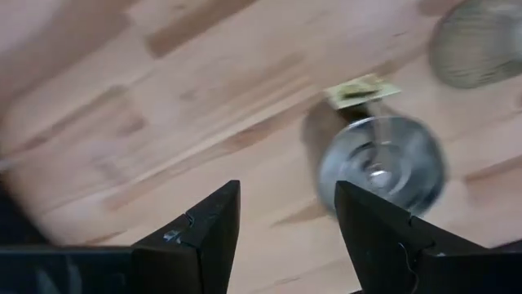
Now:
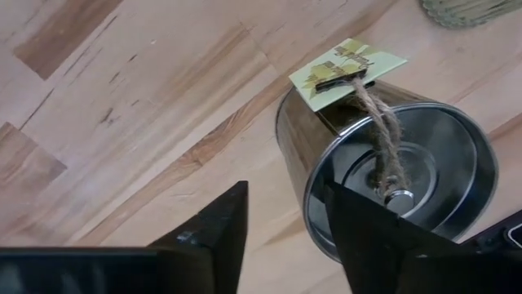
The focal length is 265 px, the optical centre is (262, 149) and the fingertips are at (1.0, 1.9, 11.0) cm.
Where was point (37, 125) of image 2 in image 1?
[139, 90]
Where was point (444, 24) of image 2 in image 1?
[446, 81]
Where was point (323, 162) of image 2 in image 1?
[335, 141]
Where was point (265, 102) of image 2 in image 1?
[302, 110]
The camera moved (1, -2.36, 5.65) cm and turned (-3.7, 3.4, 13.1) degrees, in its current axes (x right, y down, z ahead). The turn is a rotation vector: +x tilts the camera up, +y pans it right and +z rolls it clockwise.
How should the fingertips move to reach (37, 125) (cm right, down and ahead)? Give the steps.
In image 1: (139, 90)
Lens distortion: small
Corrected for the turn = (139, 90) rotated by (3.7, -3.4, -13.1) degrees = (105, 103)
Parallax in x = 105 - 37 = 68 px
Pixels from centre = 105 - 262 = -157 px
Depth = (focal length * move right - pixels from centre * move ahead) / parallax = (265 * 1 - (-157) * 5.65) / 68 = (265 - (-887.05)) / 68 = 1152.05 / 68 = 16.9 cm
Right of the camera ~ -14.6 cm
Down from the camera ~ -1.6 cm
From the fingertips = (right, down, depth) - fingertips = (-14.6, -1.6, 16.9) - (1.0, 1.9, 11.0) = (-15.6, -3.5, 5.9) cm
Would closing now pinch that exact spot? no
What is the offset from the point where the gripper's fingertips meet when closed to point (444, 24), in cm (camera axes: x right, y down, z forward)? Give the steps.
In image 1: (446, 81)
Lens distortion: small
Corrected for the turn = (446, 81) rotated by (3.7, -3.4, -13.1) degrees = (406, 27)
Parallax in x = 406 - 444 = -38 px
Pixels from centre = 406 - 262 = 144 px
Depth = (focal length * move right - pixels from centre * move ahead) / parallax = (265 * 1 - 144 * 5.65) / (-38) = (265 - 813.6) / (-38) = -548.6 / (-38) = 14.4 cm
Right of the camera ~ 10.0 cm
Down from the camera ~ -6.9 cm
From the fingertips = (right, down, depth) - fingertips = (10.0, -6.9, 14.4) - (1.0, 1.9, 11.0) = (9.0, -8.8, 3.4) cm
Would closing now pinch that exact spot? no
